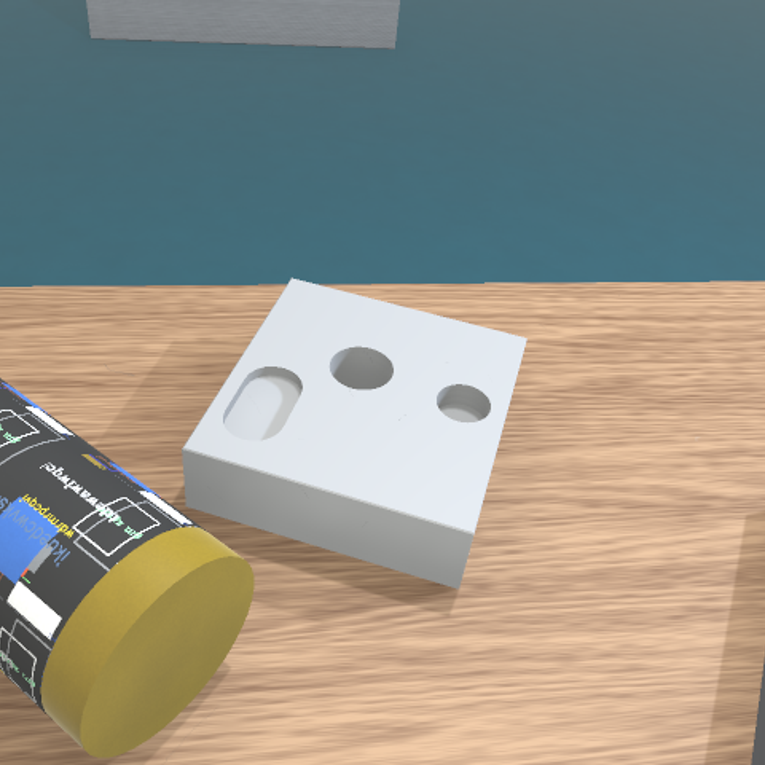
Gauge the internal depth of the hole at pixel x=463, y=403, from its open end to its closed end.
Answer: roughly 1.0 cm
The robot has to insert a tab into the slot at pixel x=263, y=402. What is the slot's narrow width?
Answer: roughly 2.2 cm
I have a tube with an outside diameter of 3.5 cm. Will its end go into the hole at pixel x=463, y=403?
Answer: no
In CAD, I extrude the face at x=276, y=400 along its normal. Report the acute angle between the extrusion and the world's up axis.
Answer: roughly 0 degrees
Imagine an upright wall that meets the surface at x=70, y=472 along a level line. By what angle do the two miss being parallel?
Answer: roughly 72 degrees
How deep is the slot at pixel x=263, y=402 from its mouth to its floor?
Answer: roughly 0.4 cm
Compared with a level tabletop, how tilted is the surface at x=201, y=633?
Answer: roughly 90 degrees
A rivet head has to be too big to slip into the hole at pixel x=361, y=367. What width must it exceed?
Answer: roughly 2.4 cm
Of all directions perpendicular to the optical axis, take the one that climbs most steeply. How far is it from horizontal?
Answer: roughly 48 degrees
